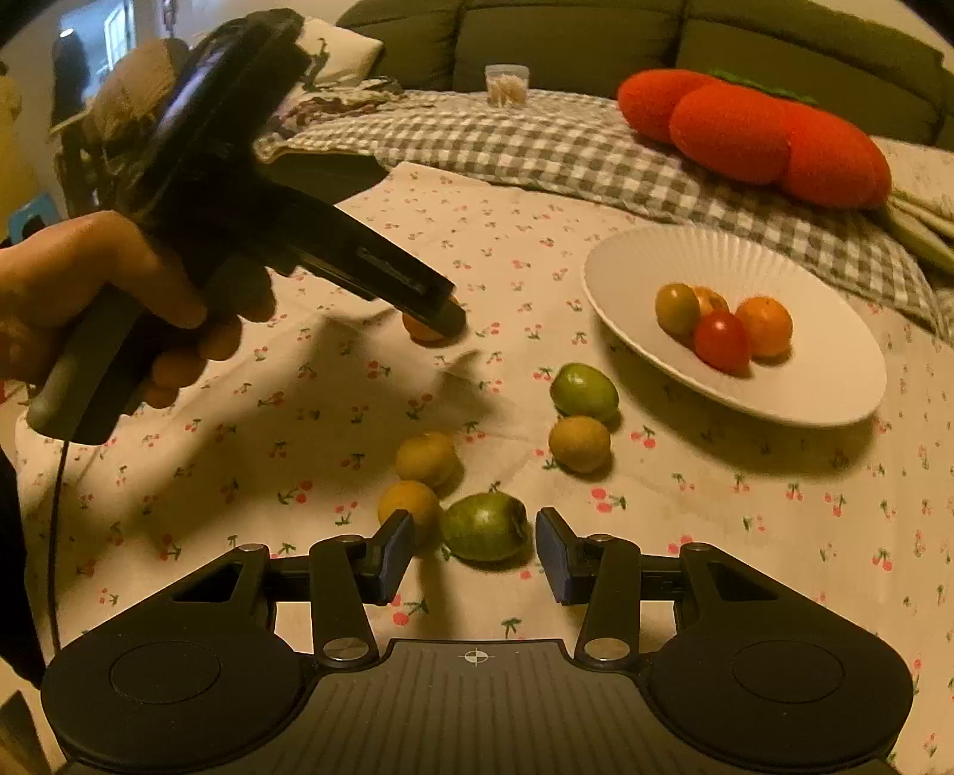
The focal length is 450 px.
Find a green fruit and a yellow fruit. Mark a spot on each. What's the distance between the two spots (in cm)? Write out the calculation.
Green fruit: at (485, 528), depth ≈ 16.2 cm
Yellow fruit: at (578, 440), depth ≈ 19.3 cm
Difference in the image plane ≈ 5.2 cm
Depth difference = 19.3 − 16.2 = 3.1 cm
Straight-line distance = √(difference in the image plane² + depth difference²) = √(5.2² + 3.1²) = 6.1 cm
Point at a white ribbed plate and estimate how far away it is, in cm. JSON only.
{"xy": [833, 380], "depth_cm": 20.9}
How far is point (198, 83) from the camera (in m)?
0.095
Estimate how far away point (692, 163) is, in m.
0.392
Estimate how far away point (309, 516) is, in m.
0.191
